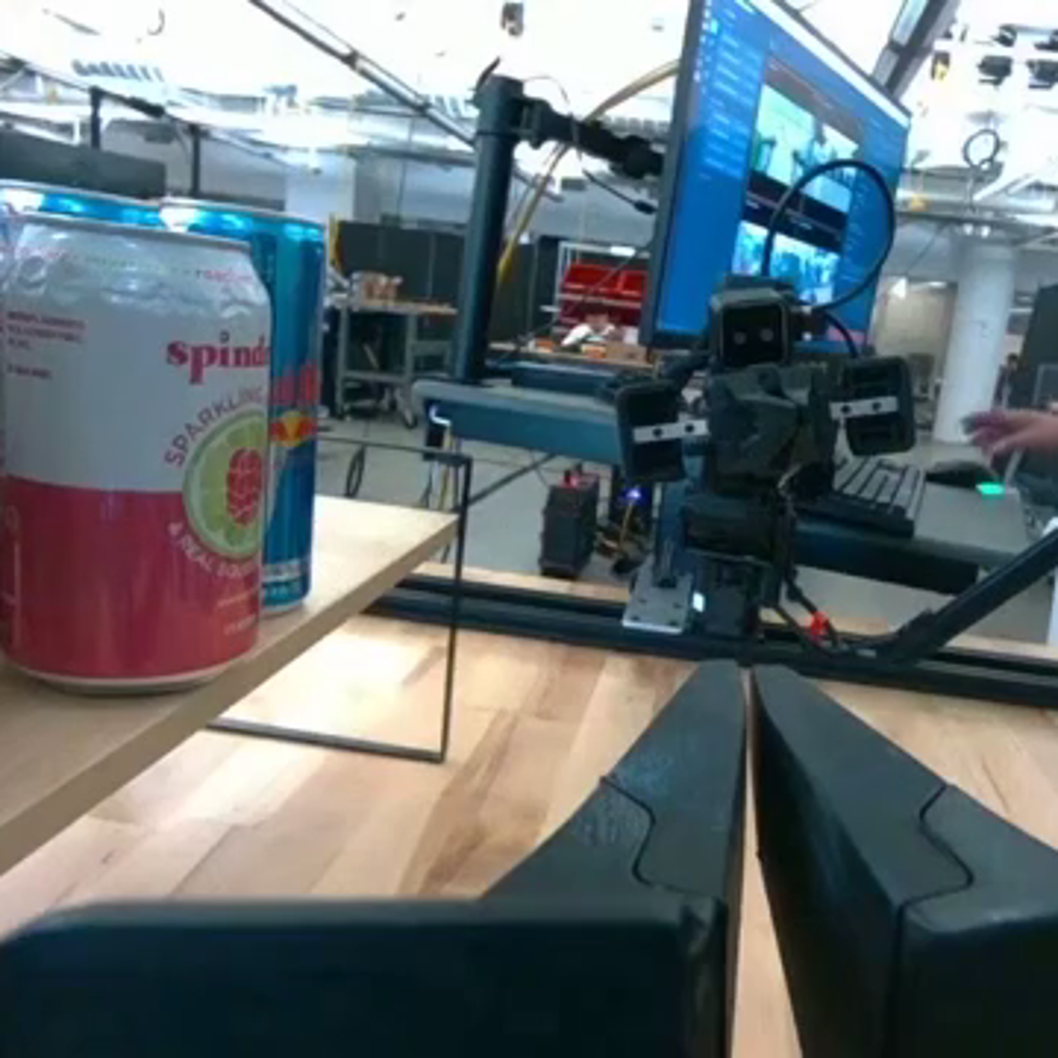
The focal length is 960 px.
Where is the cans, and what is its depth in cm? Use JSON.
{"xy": [124, 442], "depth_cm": 23.3}
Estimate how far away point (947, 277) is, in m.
4.03
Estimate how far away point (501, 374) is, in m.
1.34
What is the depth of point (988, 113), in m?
3.90
